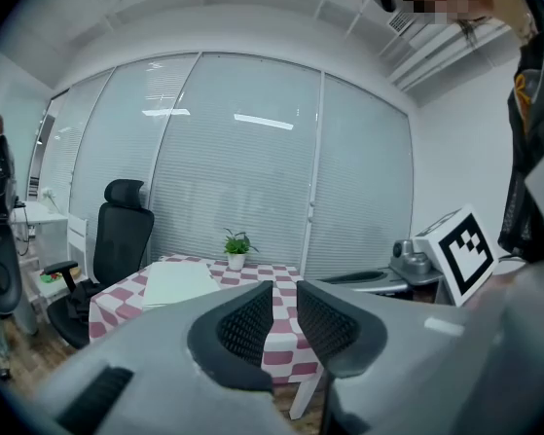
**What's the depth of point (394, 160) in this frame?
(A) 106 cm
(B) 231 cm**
(A) 106 cm

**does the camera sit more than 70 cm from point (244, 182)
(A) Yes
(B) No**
(A) Yes

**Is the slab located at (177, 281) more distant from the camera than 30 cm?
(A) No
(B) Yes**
(B) Yes

